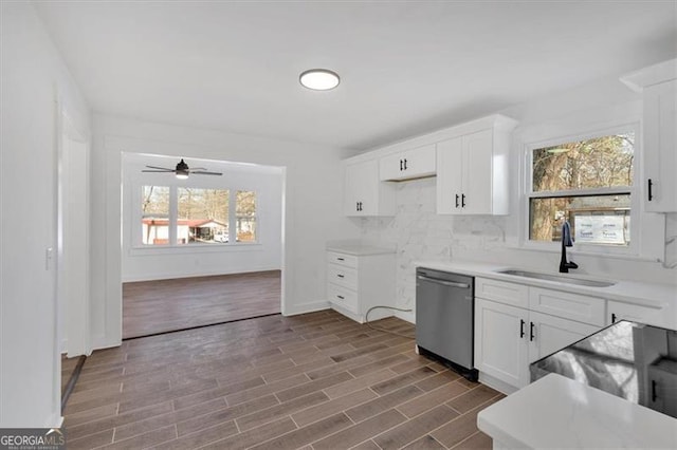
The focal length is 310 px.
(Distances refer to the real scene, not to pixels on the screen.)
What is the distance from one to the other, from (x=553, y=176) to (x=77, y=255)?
15.0 ft

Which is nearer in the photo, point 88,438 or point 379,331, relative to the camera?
point 88,438

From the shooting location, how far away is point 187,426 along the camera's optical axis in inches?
82.3

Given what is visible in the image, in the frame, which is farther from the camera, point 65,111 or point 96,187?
point 96,187

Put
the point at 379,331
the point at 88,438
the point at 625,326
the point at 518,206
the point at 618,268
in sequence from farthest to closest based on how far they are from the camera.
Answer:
the point at 379,331, the point at 518,206, the point at 618,268, the point at 88,438, the point at 625,326

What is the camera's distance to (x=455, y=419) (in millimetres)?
2170

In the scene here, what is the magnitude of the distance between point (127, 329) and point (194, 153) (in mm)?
2342

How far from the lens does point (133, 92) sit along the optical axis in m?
2.78

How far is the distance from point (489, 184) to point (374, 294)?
209cm

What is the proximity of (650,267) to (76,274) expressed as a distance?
4.83 meters

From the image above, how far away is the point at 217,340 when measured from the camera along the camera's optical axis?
3.54 m

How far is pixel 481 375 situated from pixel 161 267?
6.81 m

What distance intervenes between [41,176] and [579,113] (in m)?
3.86

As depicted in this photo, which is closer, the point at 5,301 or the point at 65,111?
the point at 5,301

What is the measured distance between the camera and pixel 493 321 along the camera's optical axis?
257 cm

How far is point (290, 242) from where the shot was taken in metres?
4.50

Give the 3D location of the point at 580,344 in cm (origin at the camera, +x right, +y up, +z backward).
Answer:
(82, -41, -106)

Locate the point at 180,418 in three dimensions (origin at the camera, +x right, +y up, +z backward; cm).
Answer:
(-109, -134, -217)

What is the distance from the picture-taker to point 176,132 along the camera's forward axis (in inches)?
148

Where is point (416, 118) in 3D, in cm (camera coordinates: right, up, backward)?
(86, 117, -346)

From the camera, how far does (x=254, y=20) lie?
1.78m

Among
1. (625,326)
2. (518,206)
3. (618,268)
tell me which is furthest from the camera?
(518,206)

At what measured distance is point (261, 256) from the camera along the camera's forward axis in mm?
8258
